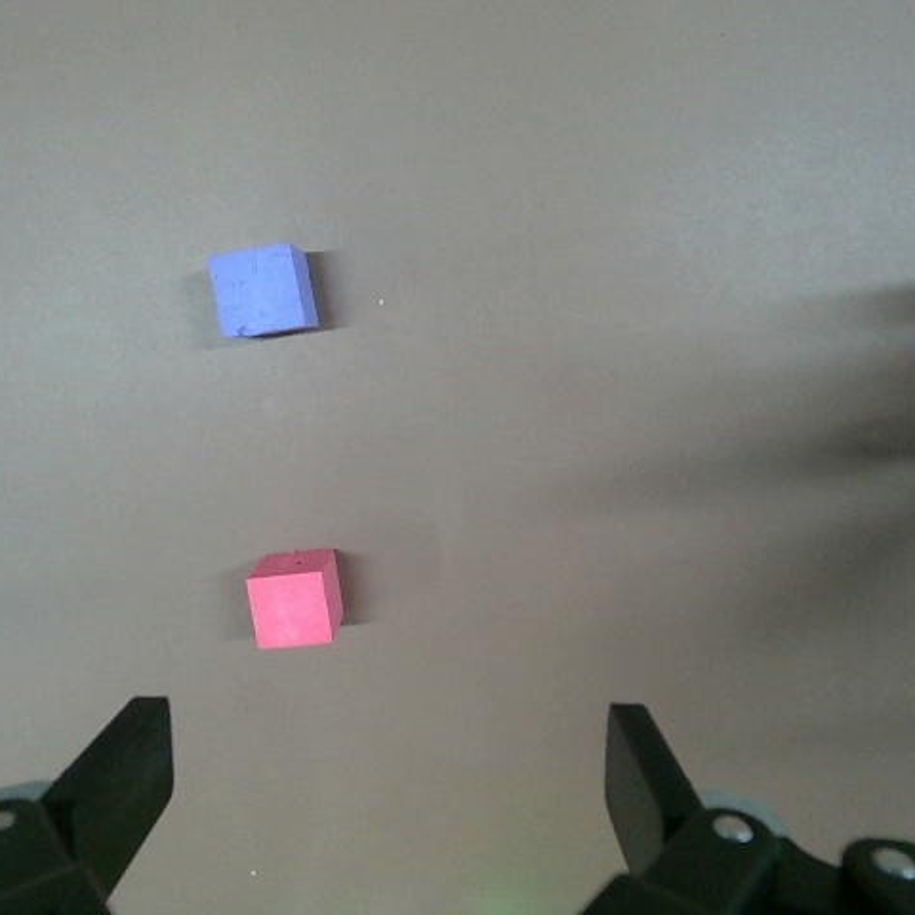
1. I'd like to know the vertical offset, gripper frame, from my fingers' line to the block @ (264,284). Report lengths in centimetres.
15.9 cm up.
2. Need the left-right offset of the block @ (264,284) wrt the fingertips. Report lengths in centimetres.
11.4 cm to the left.
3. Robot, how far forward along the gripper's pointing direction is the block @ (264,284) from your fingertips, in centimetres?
37.9 cm.
